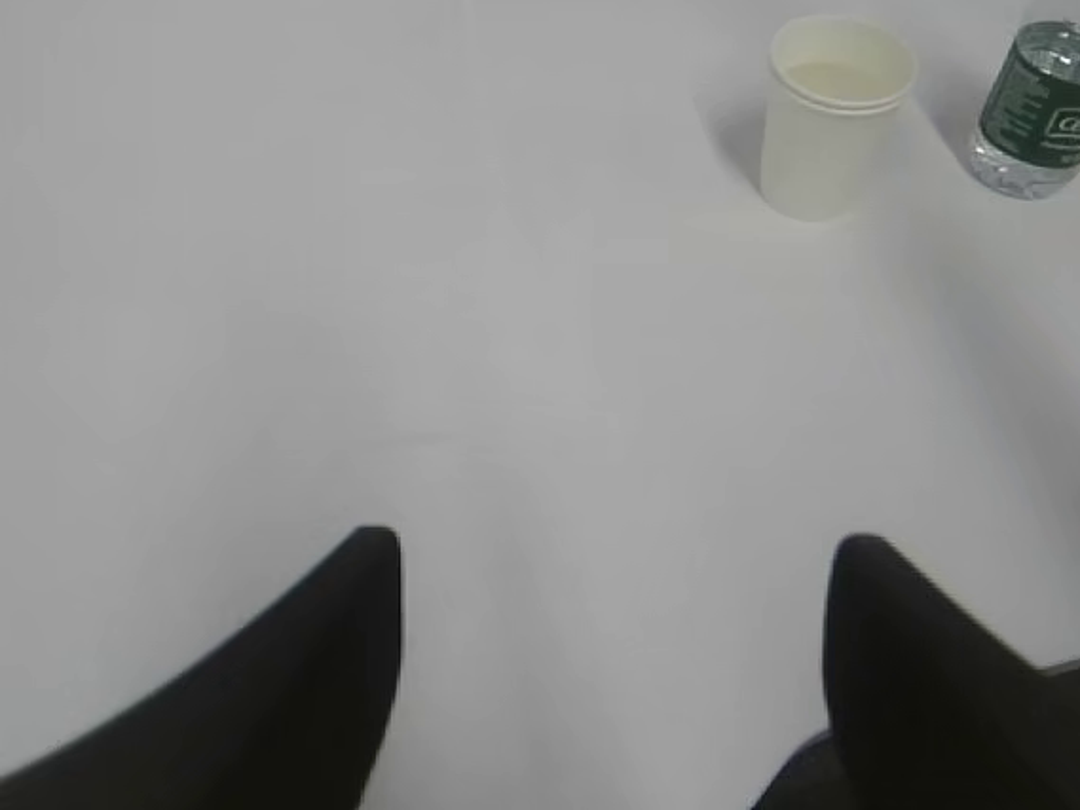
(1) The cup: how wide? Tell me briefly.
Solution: Side to side, the width of the cup is about 58 mm.
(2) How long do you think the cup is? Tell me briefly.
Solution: From one end to the other, the cup is roughly 99 mm.
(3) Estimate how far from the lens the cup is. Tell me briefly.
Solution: Relative to the camera, the cup sits at a depth of 474 mm.
